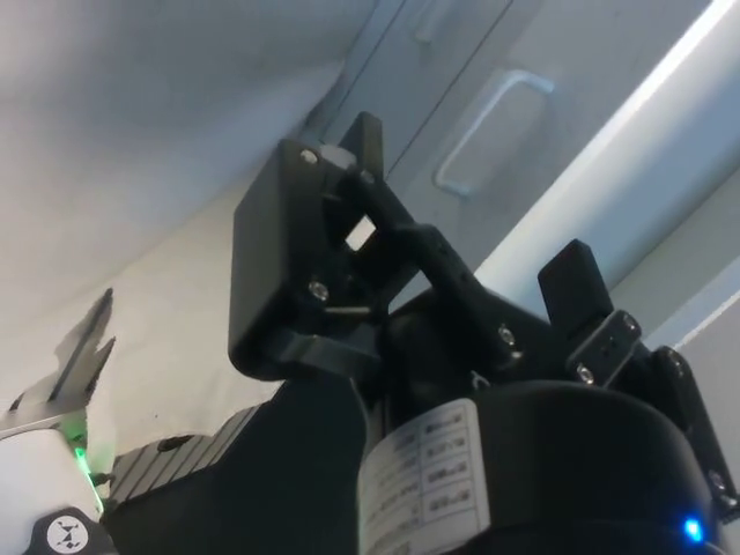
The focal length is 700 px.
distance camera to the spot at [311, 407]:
1280 millimetres
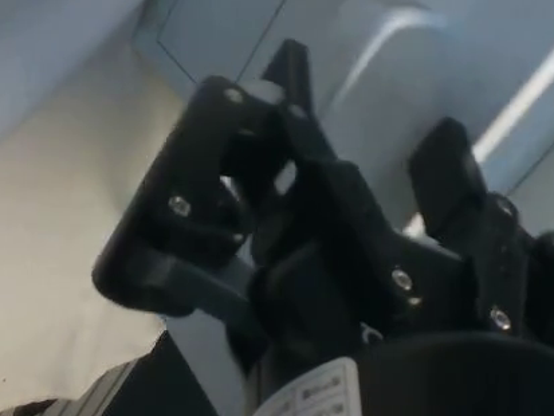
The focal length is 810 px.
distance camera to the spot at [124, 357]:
1043 millimetres
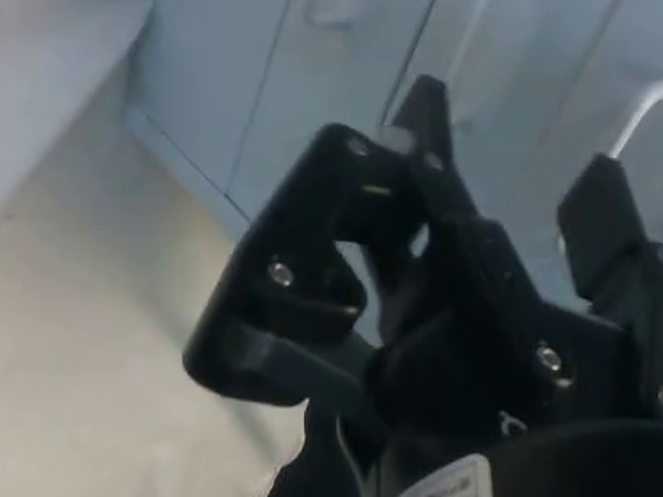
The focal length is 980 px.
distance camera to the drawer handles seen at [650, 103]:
334 millimetres
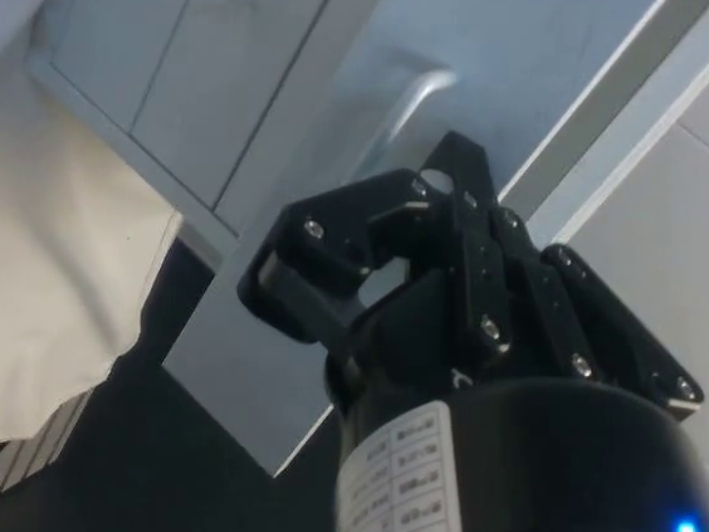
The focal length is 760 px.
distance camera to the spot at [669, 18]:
325 millimetres
